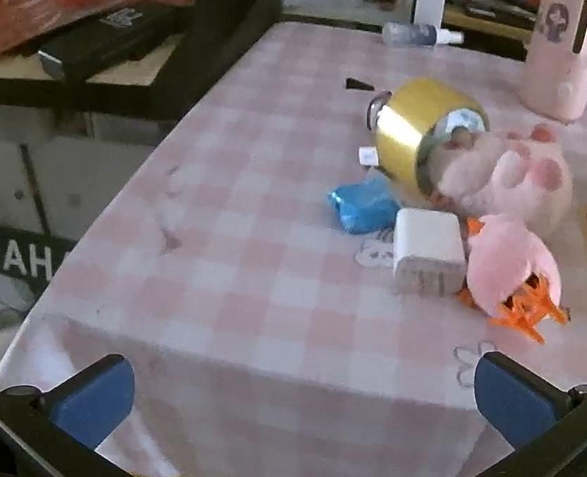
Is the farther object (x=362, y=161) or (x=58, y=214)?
(x=58, y=214)

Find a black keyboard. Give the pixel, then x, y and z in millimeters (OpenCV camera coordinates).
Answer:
[113, 99], at (-196, -150, 537)

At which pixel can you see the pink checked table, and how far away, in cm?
(234, 281), 32.5 cm

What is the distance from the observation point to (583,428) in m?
0.075

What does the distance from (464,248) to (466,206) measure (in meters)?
0.048

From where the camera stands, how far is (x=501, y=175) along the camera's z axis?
1.102 feet

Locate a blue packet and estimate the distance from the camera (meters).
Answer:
[361,207], 0.357 meters

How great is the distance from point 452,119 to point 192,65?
1.024 feet

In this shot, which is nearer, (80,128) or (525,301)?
(525,301)

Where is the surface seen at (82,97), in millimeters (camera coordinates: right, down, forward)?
(-235, -156, 541)

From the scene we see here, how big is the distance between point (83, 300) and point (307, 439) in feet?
0.519

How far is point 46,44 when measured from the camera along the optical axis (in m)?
0.516

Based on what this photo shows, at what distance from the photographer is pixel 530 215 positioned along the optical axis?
0.329m

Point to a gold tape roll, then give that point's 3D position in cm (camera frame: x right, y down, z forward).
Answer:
[421,136], at (8.7, -6.9, 34.8)

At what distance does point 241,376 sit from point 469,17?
0.648m

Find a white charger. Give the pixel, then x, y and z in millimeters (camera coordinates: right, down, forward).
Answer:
(428, 249), at (83, 7, 319)

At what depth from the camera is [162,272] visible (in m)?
0.328

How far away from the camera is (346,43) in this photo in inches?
26.47

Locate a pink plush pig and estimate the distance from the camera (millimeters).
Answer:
(513, 182), 333 millimeters

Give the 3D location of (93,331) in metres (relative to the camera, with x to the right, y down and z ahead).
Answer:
(-0.118, 0.055, 0.292)

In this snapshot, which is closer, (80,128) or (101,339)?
(101,339)

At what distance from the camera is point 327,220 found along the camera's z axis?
0.376m

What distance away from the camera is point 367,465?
0.970 ft
